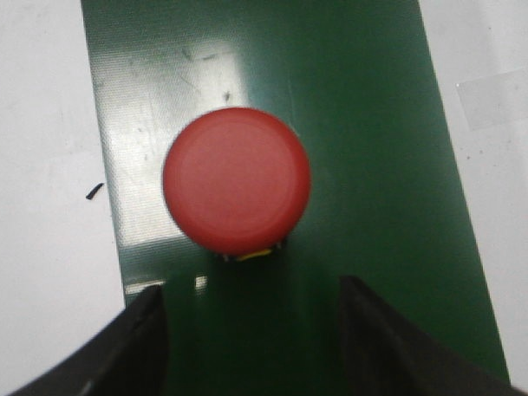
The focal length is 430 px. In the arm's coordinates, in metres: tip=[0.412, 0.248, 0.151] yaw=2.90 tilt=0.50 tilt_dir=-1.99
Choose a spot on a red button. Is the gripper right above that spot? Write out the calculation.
Red button: pixel (236, 184)
Spot straight below the gripper: (243, 295)
Gap right in the picture ≈ -0.007 m
Gap up in the picture ≈ 0.032 m
Picture right, in the arm's axes = (cos(yaw), sin(yaw)) = (cos(2.90), sin(2.90)) = (-0.971, 0.239)
Picture up, in the arm's axes = (-sin(yaw), cos(yaw)) = (-0.239, -0.971)
Move = gap right * picture right + gap up * picture up = -0.007 * (-0.971, 0.239) + 0.032 * (-0.239, -0.971) = (-0.001, -0.033) m
New position = tip + move = (0.412, 0.248) + (-0.001, -0.033) = (0.411, 0.215) m
Length of the move = sqrt((-0.001)^2 + (-0.033)^2) = 0.033 m
Lined up (within 0.02 m)? 0.033 >= 0.02, so no
